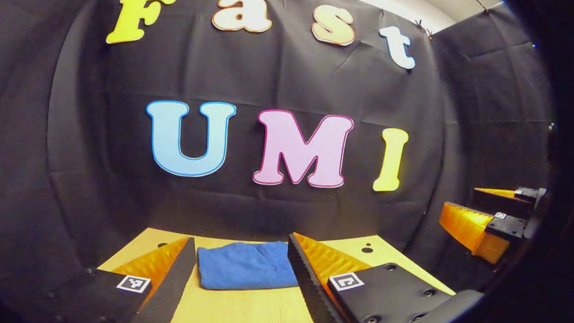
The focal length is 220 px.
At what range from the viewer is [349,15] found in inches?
29.20

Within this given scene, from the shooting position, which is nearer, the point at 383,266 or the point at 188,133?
the point at 383,266

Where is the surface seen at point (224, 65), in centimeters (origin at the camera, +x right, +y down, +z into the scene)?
(-21.6, -40.0, 68.1)

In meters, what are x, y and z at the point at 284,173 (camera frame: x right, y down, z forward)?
(-0.010, 0.051, 0.801)

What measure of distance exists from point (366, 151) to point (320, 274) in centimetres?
80.7

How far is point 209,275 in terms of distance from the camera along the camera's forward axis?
543mm

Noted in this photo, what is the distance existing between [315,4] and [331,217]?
1.070m

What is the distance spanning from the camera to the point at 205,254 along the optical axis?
0.665 metres

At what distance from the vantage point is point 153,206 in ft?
2.430

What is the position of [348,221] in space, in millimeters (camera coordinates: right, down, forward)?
(282, 298, 887)

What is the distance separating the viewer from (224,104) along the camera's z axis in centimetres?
70.9

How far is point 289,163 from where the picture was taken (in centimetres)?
78.2

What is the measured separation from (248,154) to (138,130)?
0.441 meters

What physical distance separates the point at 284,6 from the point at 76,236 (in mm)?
1459

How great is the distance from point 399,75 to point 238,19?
0.738m

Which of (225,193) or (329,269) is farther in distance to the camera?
(225,193)

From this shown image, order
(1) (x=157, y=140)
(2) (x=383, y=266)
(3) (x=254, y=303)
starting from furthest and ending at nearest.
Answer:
(1) (x=157, y=140) > (3) (x=254, y=303) > (2) (x=383, y=266)

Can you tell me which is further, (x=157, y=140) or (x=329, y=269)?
(x=157, y=140)

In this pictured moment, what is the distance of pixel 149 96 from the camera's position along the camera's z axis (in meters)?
0.629

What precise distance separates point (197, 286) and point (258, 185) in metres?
0.470

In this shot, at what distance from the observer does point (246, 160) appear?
30.75 inches

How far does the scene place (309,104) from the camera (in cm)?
75.9

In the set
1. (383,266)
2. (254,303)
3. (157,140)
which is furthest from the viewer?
(157,140)
